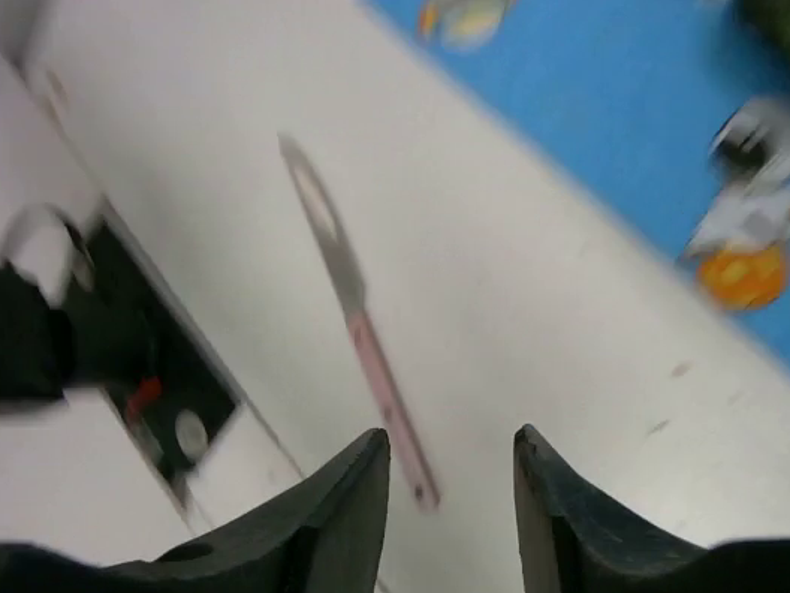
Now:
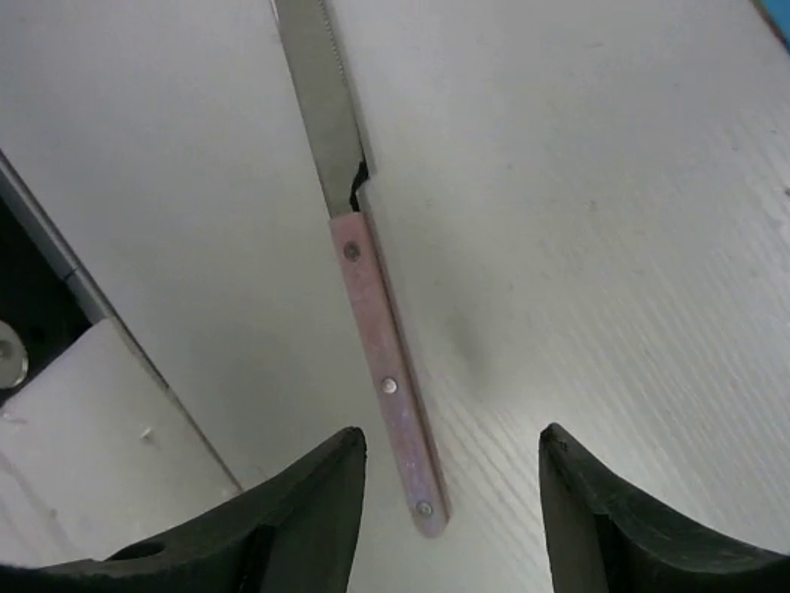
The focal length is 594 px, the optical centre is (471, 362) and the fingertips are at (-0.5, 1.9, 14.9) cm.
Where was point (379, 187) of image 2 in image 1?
[370, 297]
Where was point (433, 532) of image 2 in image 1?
[427, 508]
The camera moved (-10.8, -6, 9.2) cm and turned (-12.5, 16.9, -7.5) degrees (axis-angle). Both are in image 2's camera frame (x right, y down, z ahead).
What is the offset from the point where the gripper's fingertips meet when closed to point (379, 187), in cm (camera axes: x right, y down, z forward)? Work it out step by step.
In image 1: (370, 297)
Lens distortion: small
Without the rotation = (370, 297) rotated by (12.5, -16.9, 7.5) degrees = (183, 118)
Shift in x = 183 - 379 = -196 px
Pixels from centre = 183 - 471 = -288 px
Depth = (focal length · move right - pixels from centre · move ahead) / shift = (594 · (-10.8) - (-288) · 9.2) / (-196) = (-6415.2 - (-2649.6)) / (-196) = -3765.6 / (-196) = 19.2 cm
Right of the camera = (x - centre x) · depth / focal length = (379 - 471) · 19.2 / 594 = -3.0 cm
Down from the camera = (y - centre y) · depth / focal length = (187 - 362) · 19.2 / 594 = -5.7 cm
From the fingertips = (right, down, depth) - fingertips = (-3.0, -5.7, 19.2) - (-0.5, 1.9, 14.9) = (-2.5, -7.6, 4.3) cm
Between the fingers? no
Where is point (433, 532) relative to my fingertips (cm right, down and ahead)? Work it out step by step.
In image 1: (427, 508)
Lens distortion: small
Without the rotation = (427, 508) rotated by (12.5, -16.9, 7.5) degrees = (234, 361)
Shift in x = 234 - 433 = -199 px
Pixels from centre = 234 - 471 = -237 px
Depth = (focal length · move right - pixels from centre · move ahead) / shift = (594 · (-10.8) - (-237) · 9.2) / (-199) = (-6415.2 - (-2180.4)) / (-199) = -4234.8 / (-199) = 21.3 cm
Right of the camera = (x - centre x) · depth / focal length = (433 - 471) · 21.3 / 594 = -1.4 cm
Down from the camera = (y - centre y) · depth / focal length = (532 - 362) · 21.3 / 594 = 6.1 cm
From the fingertips = (right, down, depth) - fingertips = (-1.4, 6.1, 21.3) - (-0.5, 1.9, 14.9) = (-0.9, 4.2, 6.4) cm
Between the fingers? no
